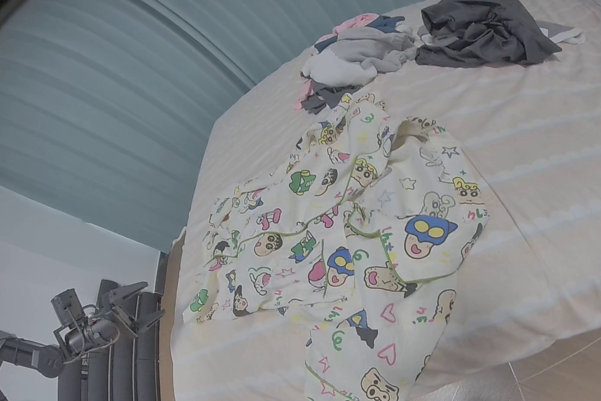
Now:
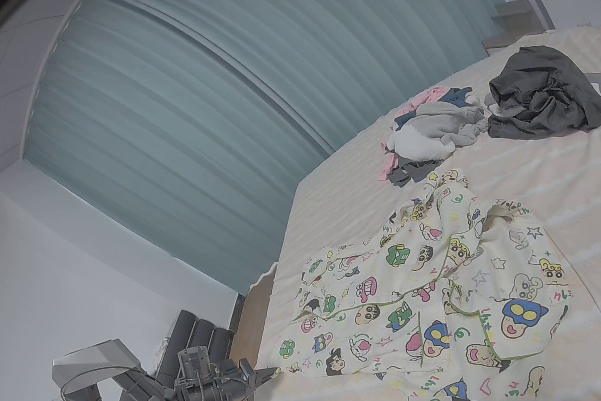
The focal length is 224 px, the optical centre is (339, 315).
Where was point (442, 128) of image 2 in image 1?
[363, 53]
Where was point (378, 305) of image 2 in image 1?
[280, 235]
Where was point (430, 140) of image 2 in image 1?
[349, 64]
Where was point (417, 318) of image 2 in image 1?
[320, 246]
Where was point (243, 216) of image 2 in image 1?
[157, 164]
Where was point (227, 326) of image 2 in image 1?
[152, 289]
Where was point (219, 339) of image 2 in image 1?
[146, 304]
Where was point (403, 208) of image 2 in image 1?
[310, 132]
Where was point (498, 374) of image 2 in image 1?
[403, 300]
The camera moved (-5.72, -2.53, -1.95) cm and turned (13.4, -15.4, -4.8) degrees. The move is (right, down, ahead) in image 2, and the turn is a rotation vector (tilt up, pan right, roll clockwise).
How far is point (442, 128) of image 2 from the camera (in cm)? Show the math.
Match in image 1: (363, 53)
Lens distortion: too large to triangulate
Depth ≈ 42.4 cm
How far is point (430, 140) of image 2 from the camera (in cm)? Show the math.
Match in image 1: (349, 64)
Lens distortion: too large to triangulate
Depth ≈ 43.0 cm
